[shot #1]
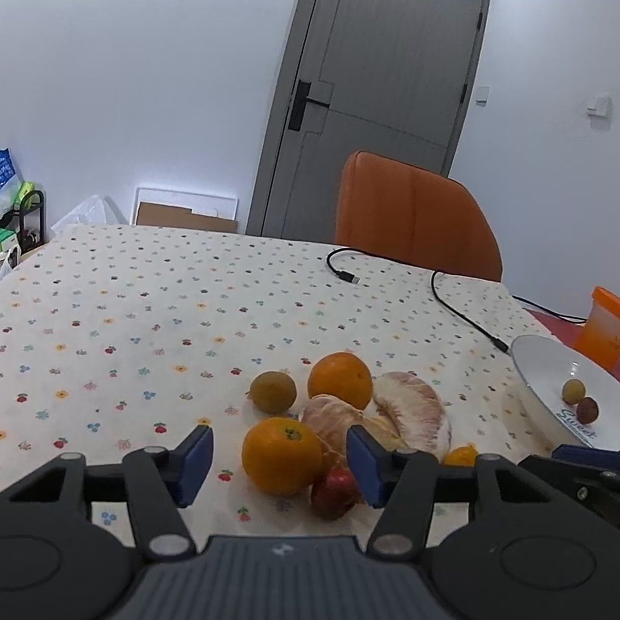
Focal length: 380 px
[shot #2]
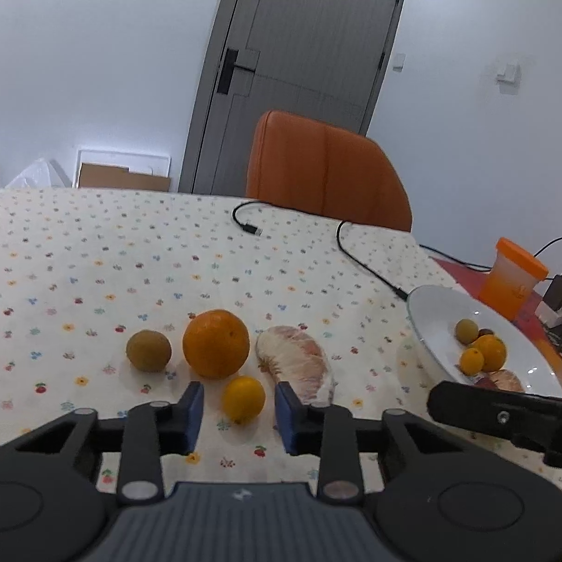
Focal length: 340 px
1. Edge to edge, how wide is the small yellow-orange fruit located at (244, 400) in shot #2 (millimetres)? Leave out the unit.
24
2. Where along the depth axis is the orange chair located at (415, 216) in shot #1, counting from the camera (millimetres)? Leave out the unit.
717
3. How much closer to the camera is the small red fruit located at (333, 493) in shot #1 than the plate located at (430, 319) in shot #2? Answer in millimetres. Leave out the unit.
141
